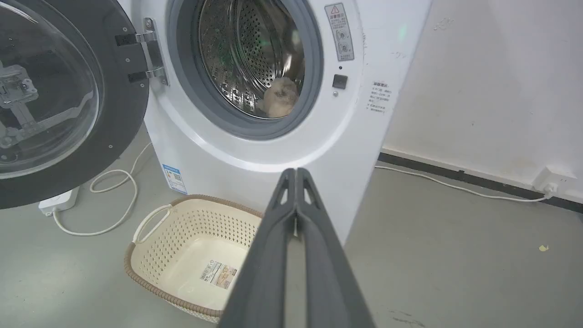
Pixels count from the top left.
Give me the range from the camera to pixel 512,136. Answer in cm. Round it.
75 centimetres.

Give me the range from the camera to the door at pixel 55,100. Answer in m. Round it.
0.34 metres.

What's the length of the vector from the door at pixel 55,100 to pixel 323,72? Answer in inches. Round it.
17 inches.

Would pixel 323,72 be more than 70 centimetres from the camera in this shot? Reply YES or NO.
NO.

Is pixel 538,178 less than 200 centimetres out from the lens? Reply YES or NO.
YES.

